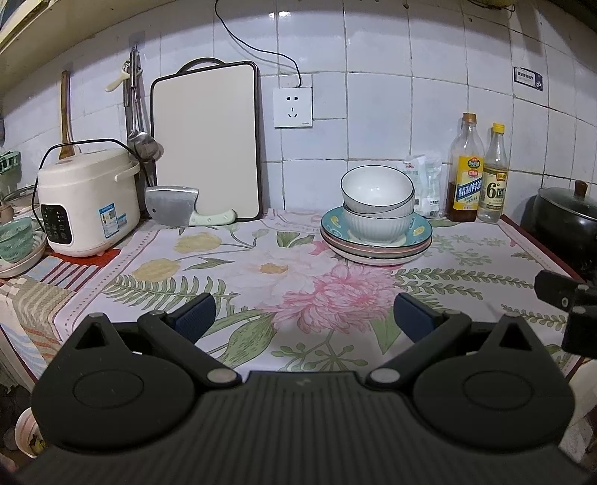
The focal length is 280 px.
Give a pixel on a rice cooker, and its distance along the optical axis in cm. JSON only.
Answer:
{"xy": [88, 200], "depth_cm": 43.9}

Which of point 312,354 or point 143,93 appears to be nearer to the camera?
point 312,354

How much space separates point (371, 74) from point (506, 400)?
25.32 inches

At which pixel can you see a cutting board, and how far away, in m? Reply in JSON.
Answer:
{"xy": [205, 142], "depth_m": 0.592}

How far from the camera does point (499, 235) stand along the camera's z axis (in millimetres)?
520

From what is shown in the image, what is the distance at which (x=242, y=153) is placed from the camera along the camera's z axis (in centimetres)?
59.4

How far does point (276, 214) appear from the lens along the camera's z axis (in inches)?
25.89

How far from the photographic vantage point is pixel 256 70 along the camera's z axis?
0.540 m

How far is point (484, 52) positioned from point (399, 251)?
0.577 metres

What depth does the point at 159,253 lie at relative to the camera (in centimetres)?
50.3

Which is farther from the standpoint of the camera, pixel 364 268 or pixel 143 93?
pixel 143 93

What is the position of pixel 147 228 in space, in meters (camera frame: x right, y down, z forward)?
(-0.384, -0.007, 0.622)

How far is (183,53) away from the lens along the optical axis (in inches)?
21.03

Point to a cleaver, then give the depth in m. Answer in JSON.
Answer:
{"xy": [179, 211], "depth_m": 0.626}

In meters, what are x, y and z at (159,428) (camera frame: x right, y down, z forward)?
(-0.028, 0.039, 0.039)

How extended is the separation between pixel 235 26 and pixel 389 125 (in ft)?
1.417

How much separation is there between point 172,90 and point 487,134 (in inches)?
31.08

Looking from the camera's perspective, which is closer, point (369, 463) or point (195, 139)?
point (369, 463)

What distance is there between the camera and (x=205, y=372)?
61 mm

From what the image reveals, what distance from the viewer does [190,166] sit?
610mm
